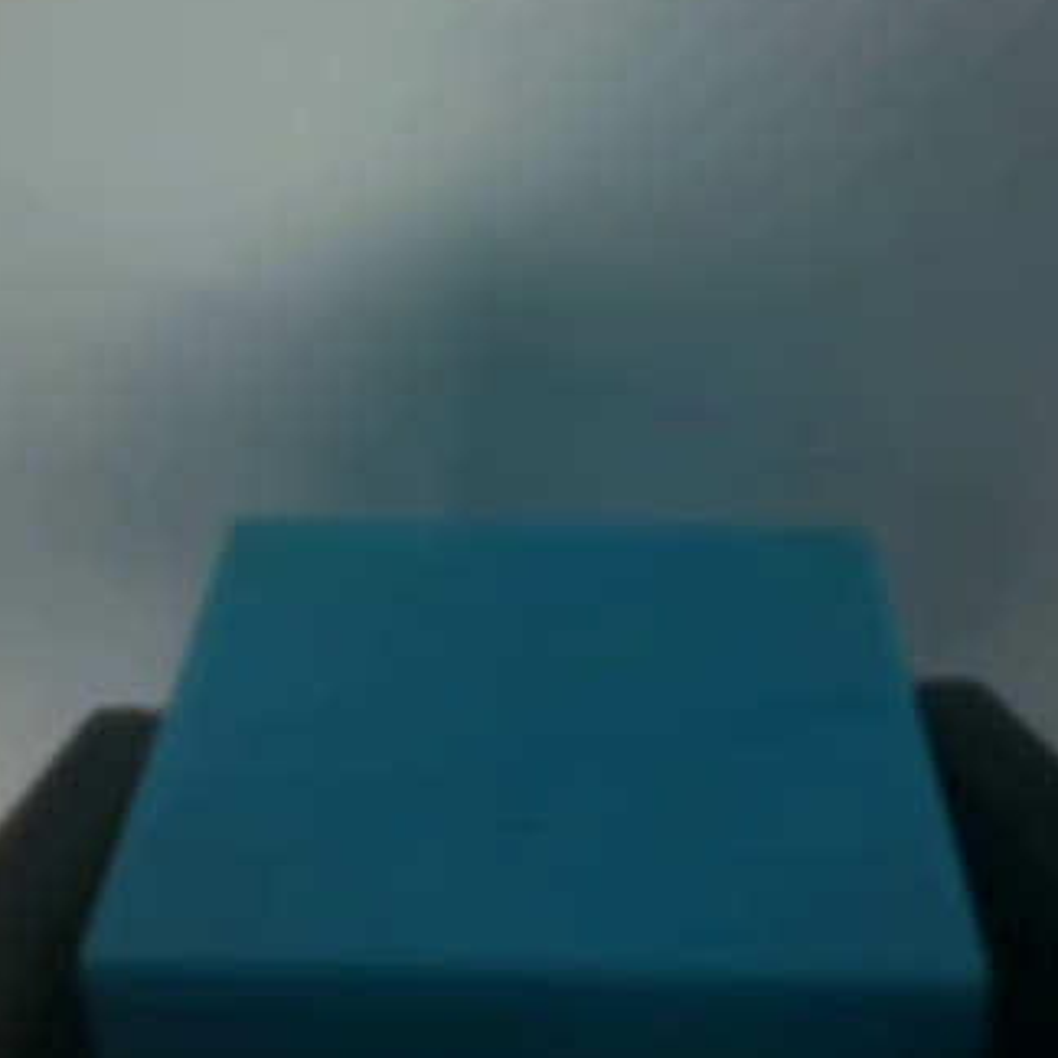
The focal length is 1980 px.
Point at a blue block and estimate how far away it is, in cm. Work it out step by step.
Position in the image: (504, 798)
Endpoints: (138, 798), (938, 798)
Size in pixels = 938 − 138 = 800 px
True size ≈ 4.0 cm
Depth = focal length × true size ÷ size in pixels = 1980 × 4.0 ÷ 800 = 9.9 cm
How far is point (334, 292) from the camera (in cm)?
15.5
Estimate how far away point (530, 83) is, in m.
0.150
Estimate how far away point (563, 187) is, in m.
0.151
